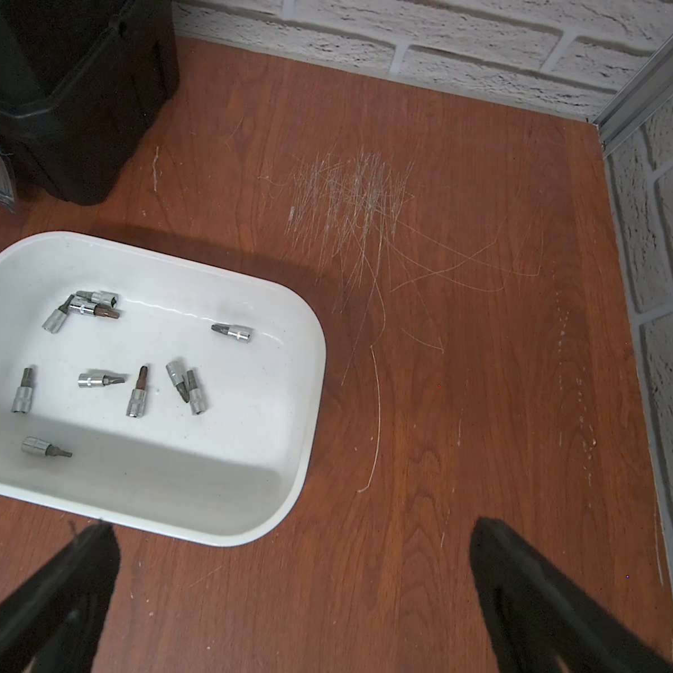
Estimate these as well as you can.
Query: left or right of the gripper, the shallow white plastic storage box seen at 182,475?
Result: Left.
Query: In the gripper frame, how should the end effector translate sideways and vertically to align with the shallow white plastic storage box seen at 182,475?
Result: 3.5 inches left / 5.2 inches down.
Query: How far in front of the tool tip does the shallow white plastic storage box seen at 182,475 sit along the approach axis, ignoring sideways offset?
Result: 5.8 inches.
